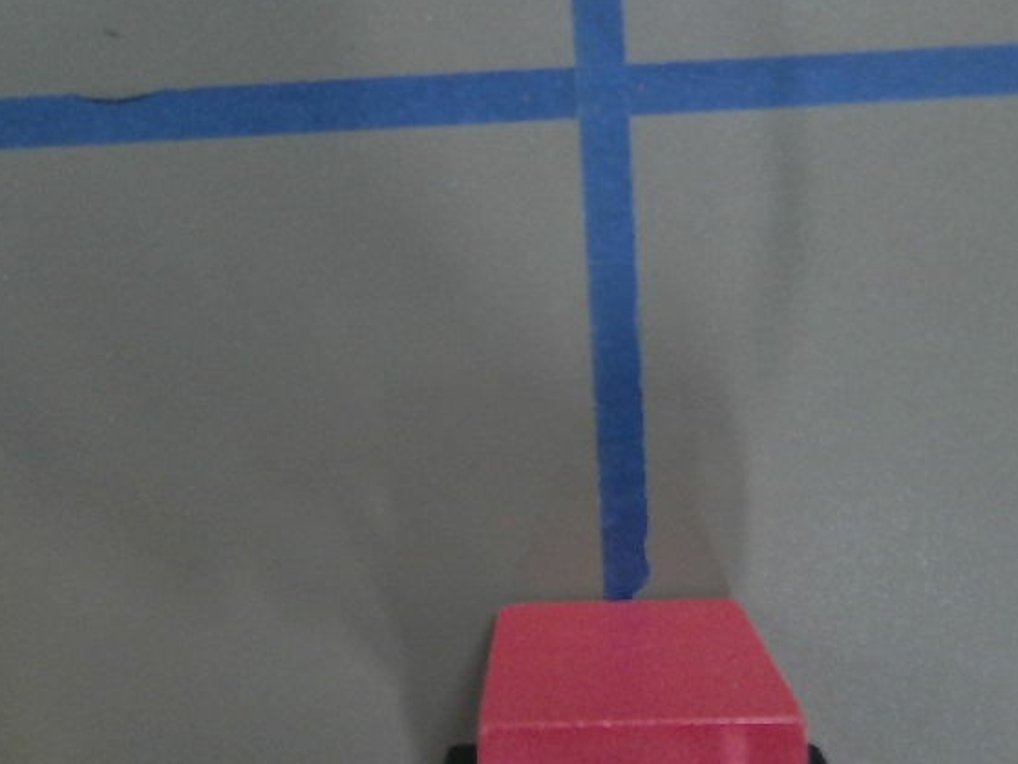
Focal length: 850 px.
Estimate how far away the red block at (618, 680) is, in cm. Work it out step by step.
Physical size: about 5.1 cm
Endpoints: (485, 680), (784, 680)
Size in pixels = 784 - 485 = 299 px
Distance = focal length * physical size / size in pixels = 850 * 5.1 / 299 = 14.5 cm
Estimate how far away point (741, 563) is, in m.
0.178
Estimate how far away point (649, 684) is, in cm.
14.3
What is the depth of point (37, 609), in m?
0.178
